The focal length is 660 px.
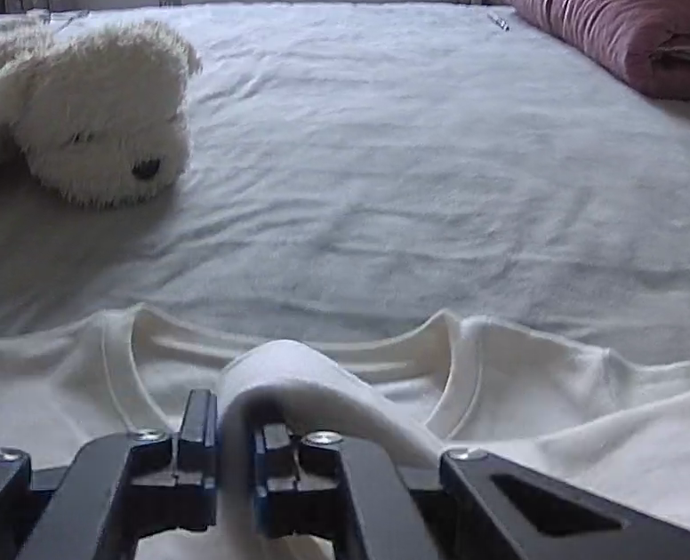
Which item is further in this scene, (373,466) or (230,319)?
(230,319)

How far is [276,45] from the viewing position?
0.852m

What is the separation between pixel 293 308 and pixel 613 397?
15.5 cm

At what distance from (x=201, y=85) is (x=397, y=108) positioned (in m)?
0.215

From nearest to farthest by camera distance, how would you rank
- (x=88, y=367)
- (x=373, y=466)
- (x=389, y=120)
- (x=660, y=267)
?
(x=373, y=466), (x=88, y=367), (x=660, y=267), (x=389, y=120)

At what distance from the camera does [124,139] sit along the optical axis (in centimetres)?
41.0

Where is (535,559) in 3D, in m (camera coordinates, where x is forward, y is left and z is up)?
(0.065, -0.021, -0.030)

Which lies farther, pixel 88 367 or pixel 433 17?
pixel 433 17

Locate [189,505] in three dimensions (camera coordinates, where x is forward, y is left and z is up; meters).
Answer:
(0.093, 0.022, -0.034)

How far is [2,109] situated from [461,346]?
317mm

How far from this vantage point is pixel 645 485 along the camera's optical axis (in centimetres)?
20.8

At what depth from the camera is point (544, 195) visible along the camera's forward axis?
452 millimetres

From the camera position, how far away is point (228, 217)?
1.335 feet

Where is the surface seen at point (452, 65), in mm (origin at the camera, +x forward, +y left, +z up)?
(803, -142, 268)

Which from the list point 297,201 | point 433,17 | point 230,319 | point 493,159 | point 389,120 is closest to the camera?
point 230,319

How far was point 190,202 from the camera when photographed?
0.429m

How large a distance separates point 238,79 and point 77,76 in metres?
0.339

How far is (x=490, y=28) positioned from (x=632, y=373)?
0.942m

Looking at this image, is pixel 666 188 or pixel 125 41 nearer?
pixel 125 41

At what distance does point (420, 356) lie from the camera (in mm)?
281

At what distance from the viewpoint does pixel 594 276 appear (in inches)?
14.02

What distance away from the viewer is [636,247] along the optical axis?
0.386 meters

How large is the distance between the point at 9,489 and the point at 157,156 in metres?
0.380
